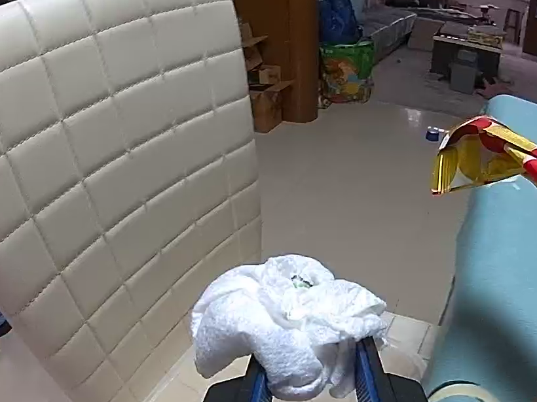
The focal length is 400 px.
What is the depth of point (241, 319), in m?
0.104
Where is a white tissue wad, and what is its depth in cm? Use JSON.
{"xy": [282, 310], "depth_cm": 10.8}
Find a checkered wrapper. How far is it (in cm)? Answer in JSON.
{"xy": [482, 151], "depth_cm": 16.7}
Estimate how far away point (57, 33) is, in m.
0.263
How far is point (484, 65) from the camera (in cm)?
275.2
